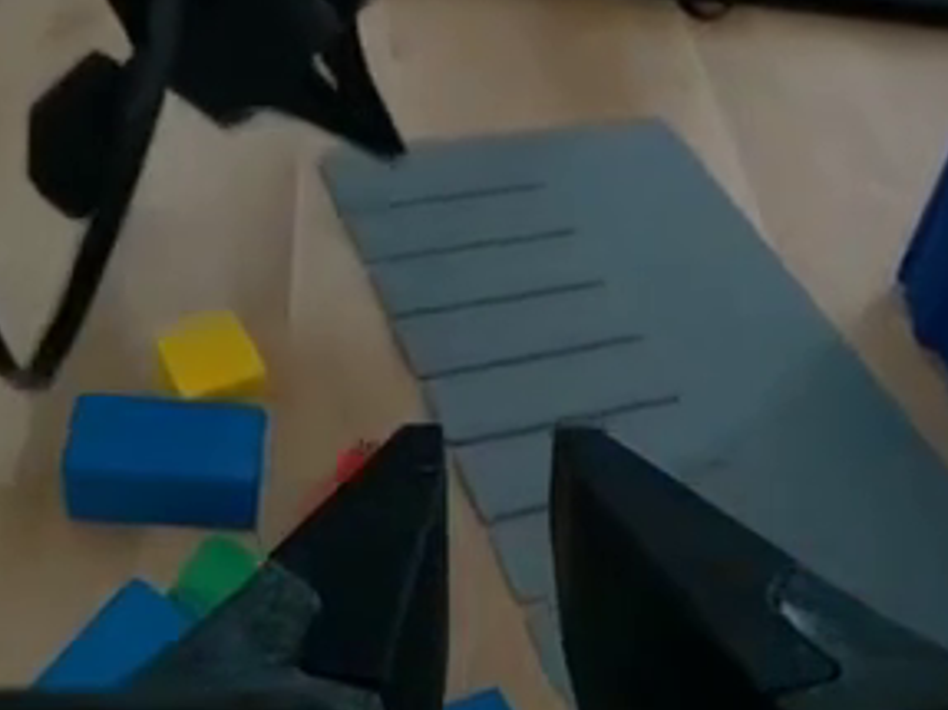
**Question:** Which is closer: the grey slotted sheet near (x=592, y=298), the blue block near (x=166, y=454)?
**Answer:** blue block

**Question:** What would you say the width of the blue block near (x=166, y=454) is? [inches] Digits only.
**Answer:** 1.5

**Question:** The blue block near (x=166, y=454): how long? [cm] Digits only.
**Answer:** 6.0

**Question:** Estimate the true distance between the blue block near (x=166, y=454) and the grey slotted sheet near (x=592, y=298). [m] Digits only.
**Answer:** 0.197

